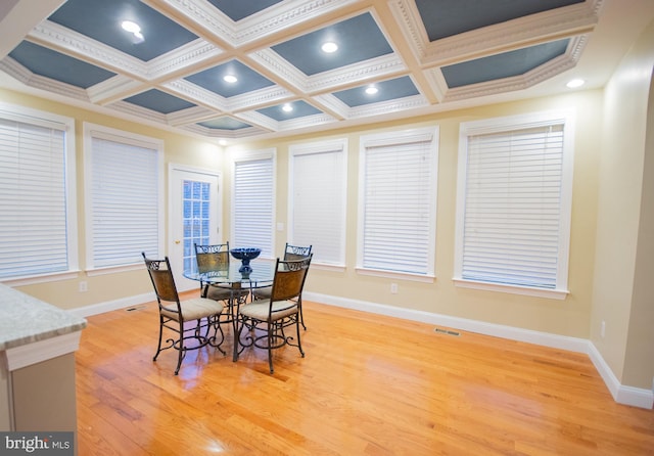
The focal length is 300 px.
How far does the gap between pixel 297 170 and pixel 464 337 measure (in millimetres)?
3238

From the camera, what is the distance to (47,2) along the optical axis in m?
1.79

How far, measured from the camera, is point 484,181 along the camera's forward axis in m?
3.40

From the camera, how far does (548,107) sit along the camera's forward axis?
10.1 ft

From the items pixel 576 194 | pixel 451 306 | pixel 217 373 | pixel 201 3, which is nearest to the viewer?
pixel 201 3

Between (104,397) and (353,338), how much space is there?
7.14ft

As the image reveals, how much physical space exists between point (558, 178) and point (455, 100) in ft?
4.34

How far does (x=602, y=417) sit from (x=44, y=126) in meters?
5.79

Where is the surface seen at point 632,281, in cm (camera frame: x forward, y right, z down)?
(212, 217, 38)

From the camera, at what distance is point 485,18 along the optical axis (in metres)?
2.12

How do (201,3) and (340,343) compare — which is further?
(340,343)

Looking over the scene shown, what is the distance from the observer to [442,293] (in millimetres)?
3639

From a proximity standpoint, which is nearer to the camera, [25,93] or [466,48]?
[466,48]

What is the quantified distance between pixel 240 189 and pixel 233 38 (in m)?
3.28

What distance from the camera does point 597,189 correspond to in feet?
9.50

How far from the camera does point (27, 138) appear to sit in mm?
3289

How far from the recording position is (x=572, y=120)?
2.96 meters

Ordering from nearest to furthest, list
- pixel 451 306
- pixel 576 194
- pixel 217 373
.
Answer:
1. pixel 217 373
2. pixel 576 194
3. pixel 451 306

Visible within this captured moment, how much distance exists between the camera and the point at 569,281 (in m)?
3.02

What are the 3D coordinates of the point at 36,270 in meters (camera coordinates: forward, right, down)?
(3.39, -3.30, 0.48)

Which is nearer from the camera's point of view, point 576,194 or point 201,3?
point 201,3

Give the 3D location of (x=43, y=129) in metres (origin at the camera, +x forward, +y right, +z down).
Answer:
(3.40, -3.23, -1.12)

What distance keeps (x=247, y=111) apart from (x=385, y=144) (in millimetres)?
1860
